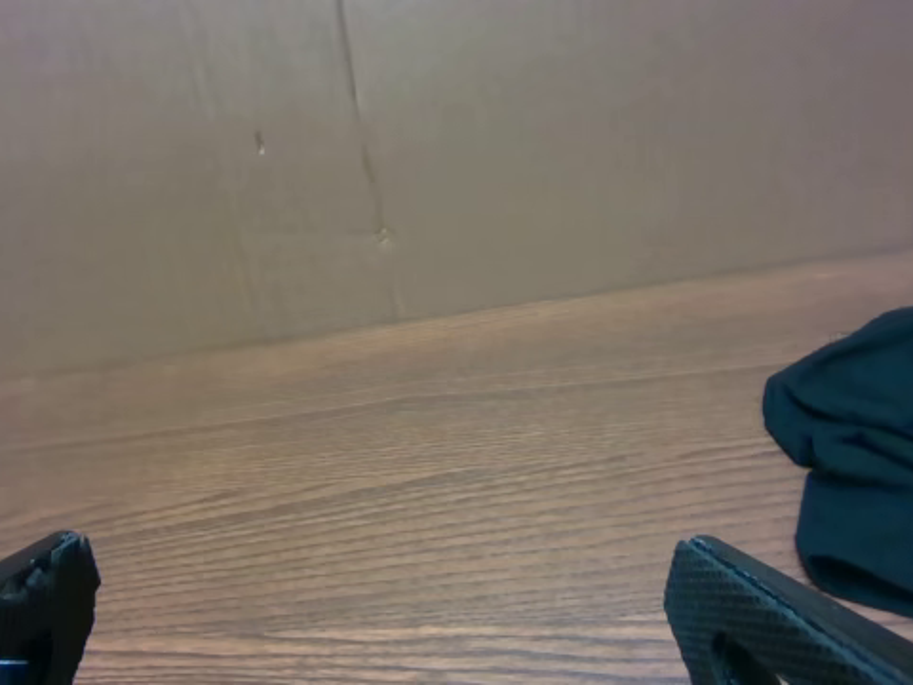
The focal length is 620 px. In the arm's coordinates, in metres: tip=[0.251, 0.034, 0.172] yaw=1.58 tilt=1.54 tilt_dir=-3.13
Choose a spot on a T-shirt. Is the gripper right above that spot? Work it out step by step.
T-shirt: at (900, 467)
Spot straight below the gripper: below the image
Offset right in the image ≈ 0.240 m
Offset up in the image ≈ 0.192 m
Image right, in the arm's axes = (cos(yaw), sin(yaw)) = (cos(1.58), sin(1.58)) = (-0.009, 1.000)
Image up, in the arm's axes = (-sin(yaw), cos(yaw)) = (-1.000, -0.009)
Move = offset right · image right + offset up · image up = 0.240 · (-0.009, 1.000) + 0.192 · (-1.000, -0.009) = (-0.194, 0.238) m
Goal = tip + move = (0.251, 0.034) + (-0.194, 0.238) = (0.057, 0.272) m
Distance to move = √((-0.194)² + 0.238²) = 0.307 m
Lined up (within 0.02 m)? 0.307 ≥ 0.02, so no
